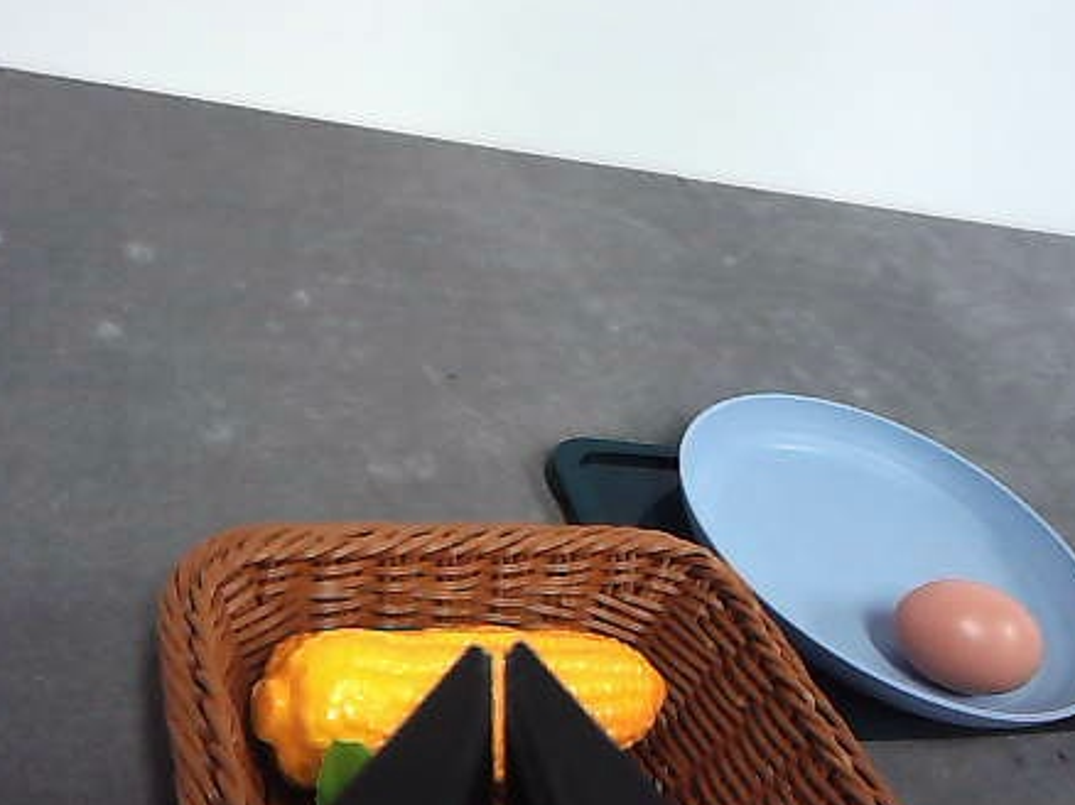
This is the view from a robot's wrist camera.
Q: What's the grasp width for the egg (centimetres)?
A: 5.4 centimeters wide.
Q: Which is nearer in depth, the egg or the yellow corn cob?
A: The yellow corn cob, I think.
